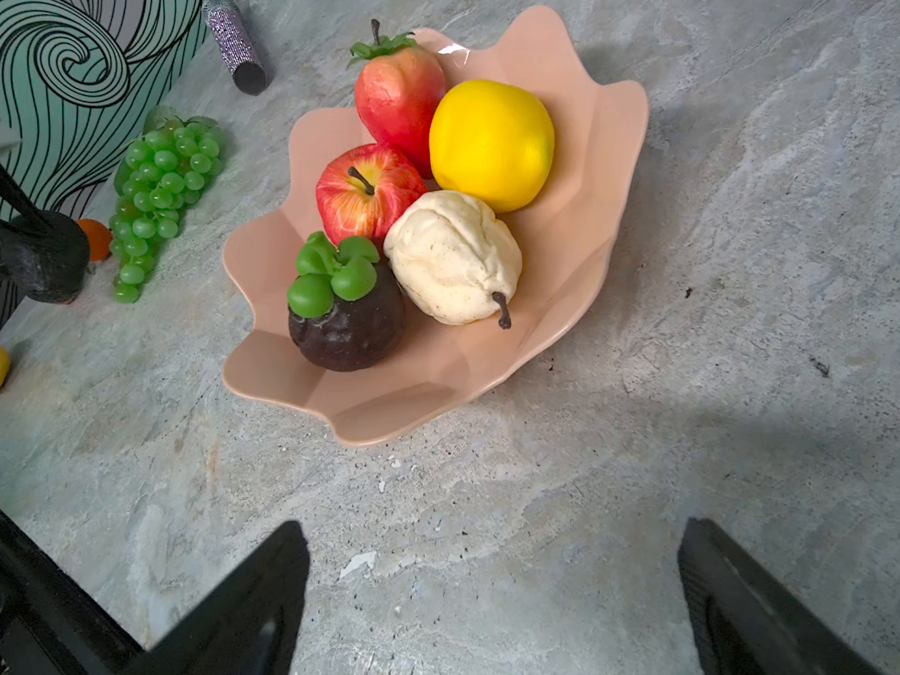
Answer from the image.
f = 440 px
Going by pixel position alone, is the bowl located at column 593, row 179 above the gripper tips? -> yes
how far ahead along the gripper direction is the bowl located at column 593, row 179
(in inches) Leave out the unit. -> 6.2
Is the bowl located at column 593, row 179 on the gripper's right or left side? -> right
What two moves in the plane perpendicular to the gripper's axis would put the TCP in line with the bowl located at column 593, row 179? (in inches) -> 2.1 right; 1.4 up
